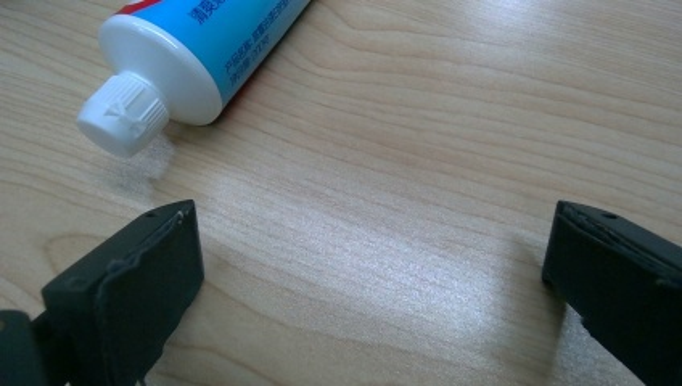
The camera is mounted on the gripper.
The estimated width of the white cap near (124, 118) is 20 mm.
The camera sees the white cap near (124, 118) at a depth of 90 mm.
